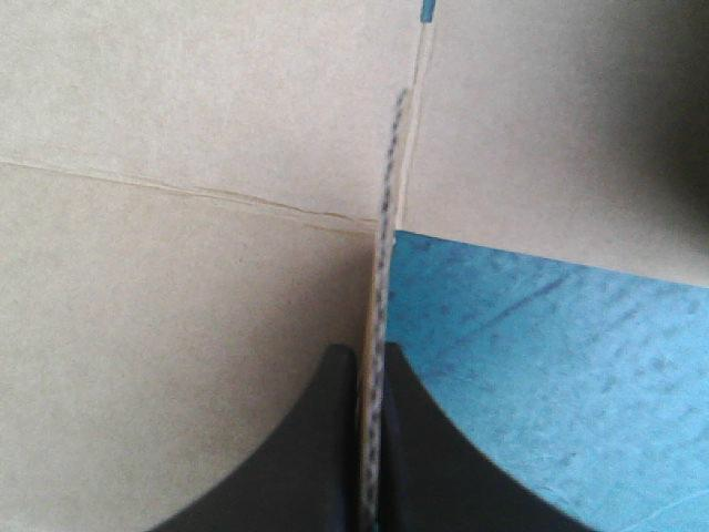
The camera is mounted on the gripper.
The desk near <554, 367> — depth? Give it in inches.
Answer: 6.6 in
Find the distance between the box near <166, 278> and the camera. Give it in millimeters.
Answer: 177 mm
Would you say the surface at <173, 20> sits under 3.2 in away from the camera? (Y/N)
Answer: N
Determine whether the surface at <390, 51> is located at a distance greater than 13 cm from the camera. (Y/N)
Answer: Y
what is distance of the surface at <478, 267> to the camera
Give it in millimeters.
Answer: 168 mm
